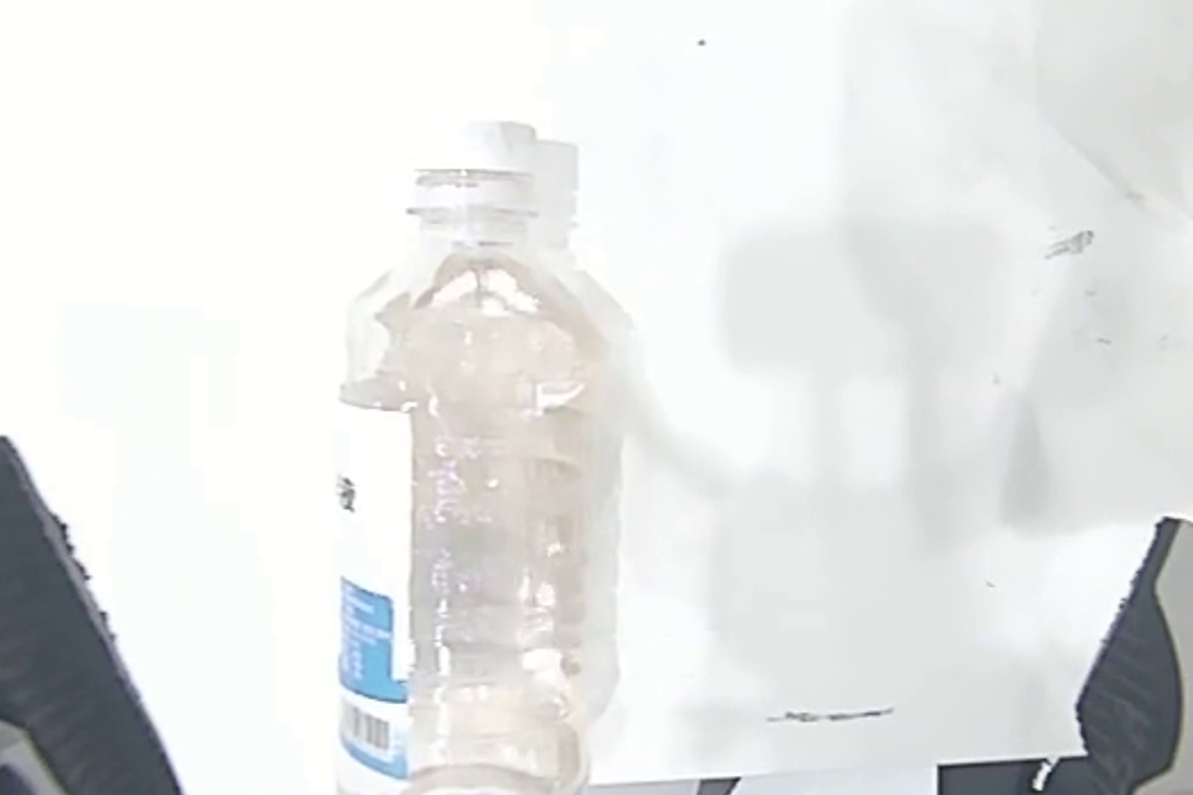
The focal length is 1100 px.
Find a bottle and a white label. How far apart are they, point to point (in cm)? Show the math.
Bottle: at (474, 403), depth ≈ 27.0 cm
White label: at (373, 437), depth ≈ 25.7 cm
Offset across the image ≈ 2.4 cm
Depth offset = 27.0 − 25.7 = 1.3 cm
Total distance = √(offset across the image² + depth offset²) = √(2.4² + 1.3²) = 2.7 cm
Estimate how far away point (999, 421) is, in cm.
29.8
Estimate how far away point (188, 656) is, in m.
0.327
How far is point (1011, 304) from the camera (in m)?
0.291
